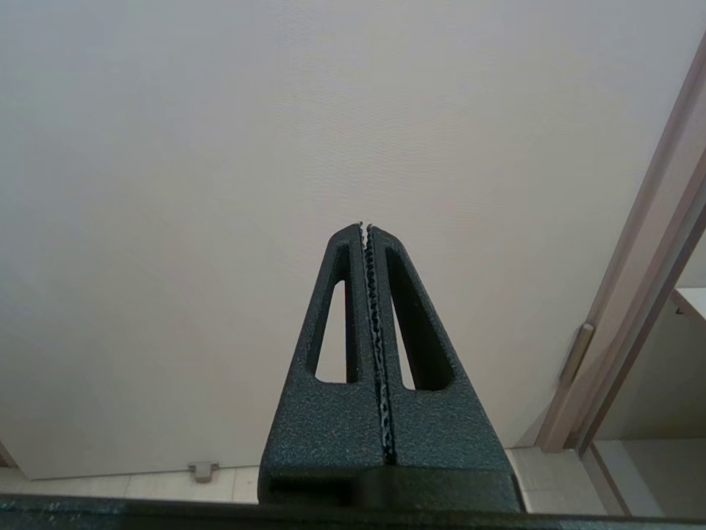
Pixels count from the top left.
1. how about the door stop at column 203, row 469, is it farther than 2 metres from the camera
Nope
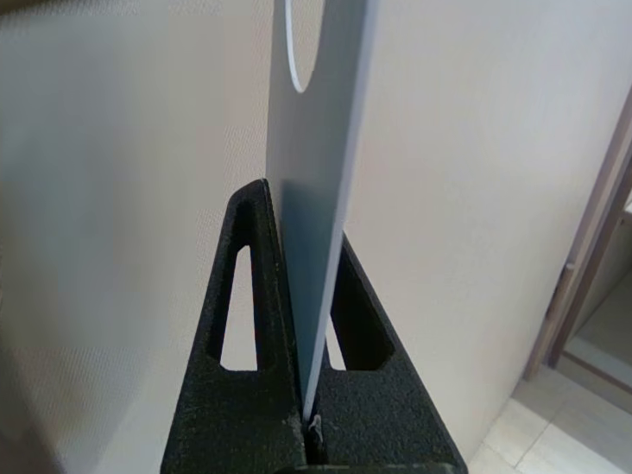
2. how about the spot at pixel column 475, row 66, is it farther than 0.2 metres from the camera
Yep
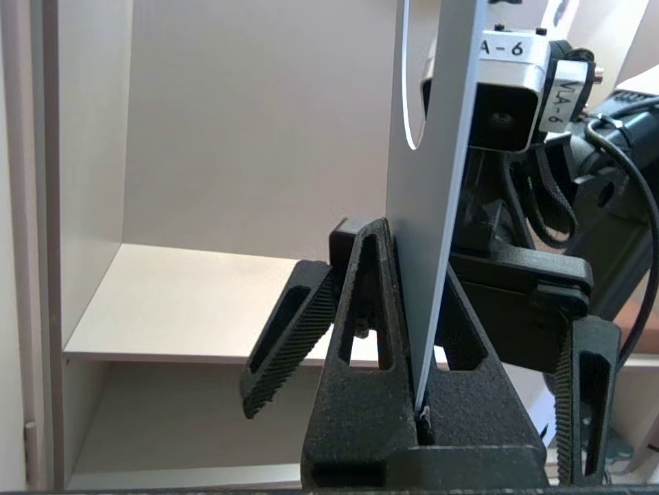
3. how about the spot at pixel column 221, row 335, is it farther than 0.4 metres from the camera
Yep
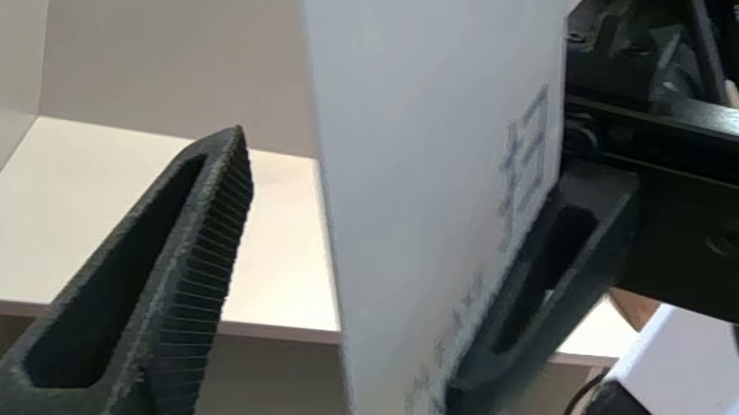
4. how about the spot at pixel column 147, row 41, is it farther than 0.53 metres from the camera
Yep
